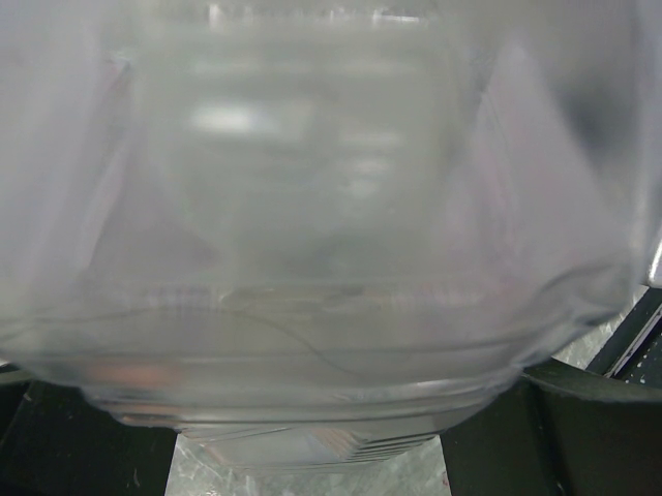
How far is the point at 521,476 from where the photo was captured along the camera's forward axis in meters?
0.088

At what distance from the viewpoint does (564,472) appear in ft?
0.242

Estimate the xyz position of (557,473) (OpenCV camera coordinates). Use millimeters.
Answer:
(43, 42, 76)

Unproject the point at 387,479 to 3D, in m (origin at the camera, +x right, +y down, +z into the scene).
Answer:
(0.040, 0.161, 0.281)

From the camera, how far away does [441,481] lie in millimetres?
290

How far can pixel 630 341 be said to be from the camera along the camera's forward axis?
35.4 centimetres

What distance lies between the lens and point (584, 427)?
67mm

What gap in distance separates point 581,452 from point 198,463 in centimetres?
24.8

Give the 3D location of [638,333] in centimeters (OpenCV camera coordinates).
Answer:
(27.6, 7.4, 35.8)

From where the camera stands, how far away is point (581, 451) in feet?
0.225

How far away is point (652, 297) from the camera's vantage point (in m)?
0.369

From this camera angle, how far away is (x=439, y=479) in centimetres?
29.0

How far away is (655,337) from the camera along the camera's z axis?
359 millimetres
